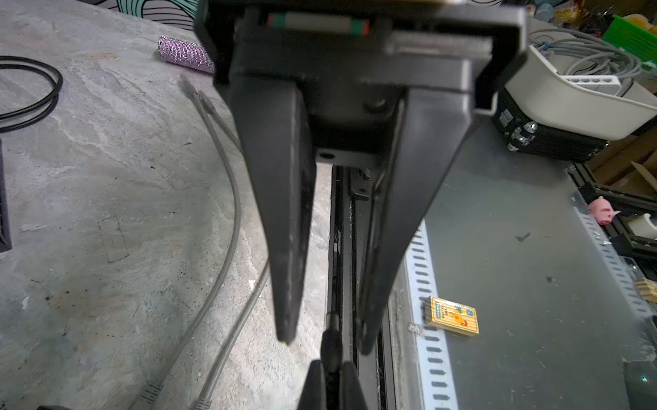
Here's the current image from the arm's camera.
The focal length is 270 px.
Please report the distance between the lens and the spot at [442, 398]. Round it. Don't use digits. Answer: twenty-eight centimetres
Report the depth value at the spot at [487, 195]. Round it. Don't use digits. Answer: forty-nine centimetres
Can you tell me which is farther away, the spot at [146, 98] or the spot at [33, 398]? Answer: the spot at [146, 98]
